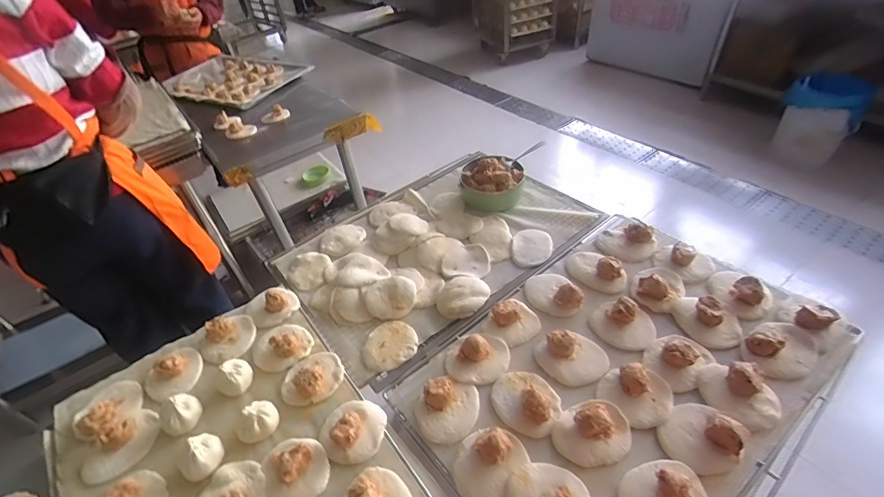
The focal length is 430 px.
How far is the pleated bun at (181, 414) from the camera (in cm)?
62.2
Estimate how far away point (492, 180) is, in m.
0.919
